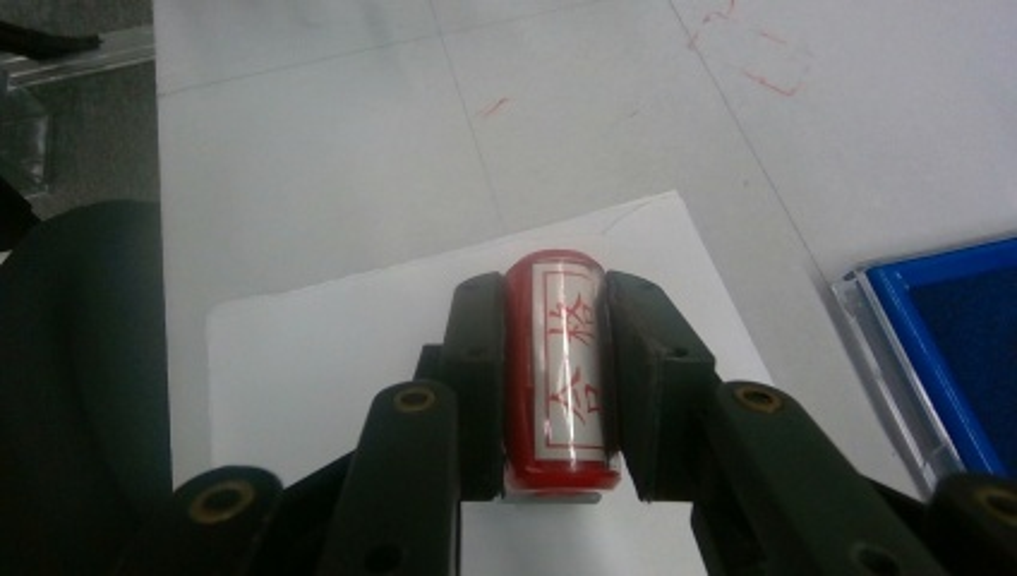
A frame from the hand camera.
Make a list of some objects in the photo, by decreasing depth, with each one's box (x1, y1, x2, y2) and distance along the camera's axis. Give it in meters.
black chair: [0, 202, 173, 574], 0.219 m
white paper sheet: [209, 192, 770, 576], 0.149 m
blue ink pad: [861, 240, 1017, 478], 0.142 m

